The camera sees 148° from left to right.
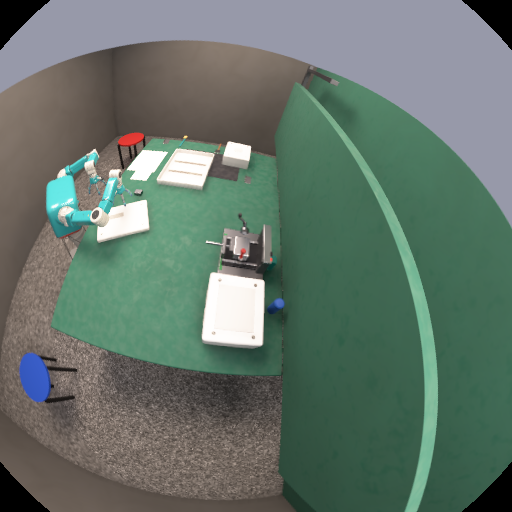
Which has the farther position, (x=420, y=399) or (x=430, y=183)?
(x=430, y=183)

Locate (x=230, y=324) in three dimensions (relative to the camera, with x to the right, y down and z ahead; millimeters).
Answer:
(-114, 308, 847)

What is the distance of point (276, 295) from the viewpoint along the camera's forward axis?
3.809 feet

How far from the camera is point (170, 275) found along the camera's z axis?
1050mm

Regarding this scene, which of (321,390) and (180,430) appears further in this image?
(180,430)

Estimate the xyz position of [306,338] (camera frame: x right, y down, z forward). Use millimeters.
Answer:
(219, 357, 788)

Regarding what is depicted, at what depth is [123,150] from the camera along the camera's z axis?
2549 millimetres

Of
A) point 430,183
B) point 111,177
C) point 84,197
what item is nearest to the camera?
point 430,183

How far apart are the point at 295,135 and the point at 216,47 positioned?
7.167 feet

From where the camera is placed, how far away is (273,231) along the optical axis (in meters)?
1.41

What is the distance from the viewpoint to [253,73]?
2045 mm

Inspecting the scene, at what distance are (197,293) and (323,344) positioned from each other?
27.65 inches

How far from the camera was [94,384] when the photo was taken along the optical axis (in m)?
1.05

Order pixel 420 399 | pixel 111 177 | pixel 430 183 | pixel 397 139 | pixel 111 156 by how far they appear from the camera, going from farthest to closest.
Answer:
pixel 111 156
pixel 111 177
pixel 397 139
pixel 430 183
pixel 420 399

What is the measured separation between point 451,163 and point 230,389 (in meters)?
2.05

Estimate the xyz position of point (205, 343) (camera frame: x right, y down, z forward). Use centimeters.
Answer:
(-25.1, 43.5, 89.7)

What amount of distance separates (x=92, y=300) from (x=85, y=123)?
296.5 cm

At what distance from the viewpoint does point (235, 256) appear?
43.70 inches

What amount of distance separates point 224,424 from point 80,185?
3.49 meters

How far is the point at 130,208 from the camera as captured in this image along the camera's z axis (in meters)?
1.15

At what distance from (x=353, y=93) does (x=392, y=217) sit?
4.787 feet

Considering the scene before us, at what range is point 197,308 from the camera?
100.2 cm

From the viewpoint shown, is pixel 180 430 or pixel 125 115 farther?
pixel 125 115
